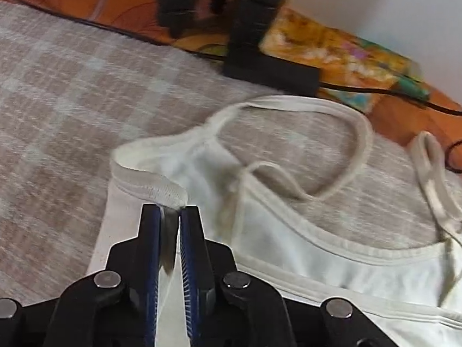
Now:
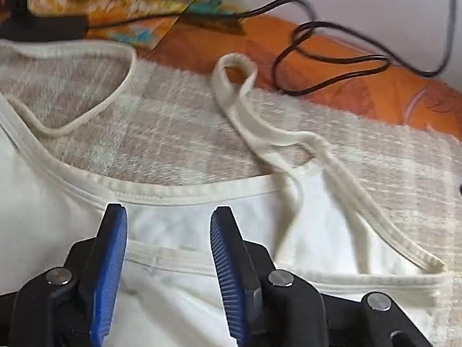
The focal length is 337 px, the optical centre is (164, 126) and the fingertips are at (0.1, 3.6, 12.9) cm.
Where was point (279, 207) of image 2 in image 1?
[446, 266]
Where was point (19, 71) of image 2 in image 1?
[258, 119]
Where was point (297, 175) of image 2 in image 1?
[458, 241]
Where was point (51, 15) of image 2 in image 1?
[277, 56]
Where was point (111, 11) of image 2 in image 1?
[330, 65]
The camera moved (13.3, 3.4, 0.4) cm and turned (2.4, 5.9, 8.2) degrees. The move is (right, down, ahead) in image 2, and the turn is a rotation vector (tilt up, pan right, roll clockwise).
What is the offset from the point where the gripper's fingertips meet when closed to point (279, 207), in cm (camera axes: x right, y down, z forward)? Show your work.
Match in image 1: (446, 266)
Lens distortion: too large to triangulate
Depth by eye ≈ 17.0 cm
Right of the camera ≈ 6.2 cm
Down from the camera ≈ 4.4 cm
From the fingertips = (right, down, depth) - fingertips = (6.2, 4.4, 17.0) - (0.1, 3.6, 12.9) = (6.1, 0.8, 4.1) cm
Would closing now pinch that exact spot? no
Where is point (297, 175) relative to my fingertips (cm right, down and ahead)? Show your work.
Match in image 1: (458, 241)
Lens distortion: too large to triangulate
Depth by eye ≈ 17.9 cm
Right of the camera ≈ 7.5 cm
Down from the camera ≈ 2.8 cm
From the fingertips = (right, down, depth) - fingertips = (7.5, 2.8, 17.9) - (0.1, 3.6, 12.9) = (7.4, -0.8, 5.0) cm
Would closing now pinch that exact spot? no
